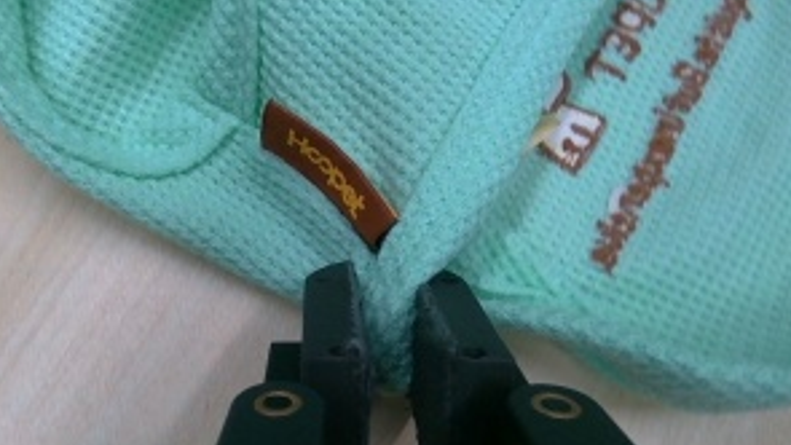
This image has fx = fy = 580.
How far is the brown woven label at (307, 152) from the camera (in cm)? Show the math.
True size ≈ 2.9 cm
Endpoints: (263, 110), (388, 231)
Size in the image = √((388 - 263)² + (231 - 110)²) = 174 px
Depth = focal length × true size / size in the image = 580 × 2.9 / 174 = 9.7 cm
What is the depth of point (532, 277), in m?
0.100
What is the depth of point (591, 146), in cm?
10.6
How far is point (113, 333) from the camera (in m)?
0.117
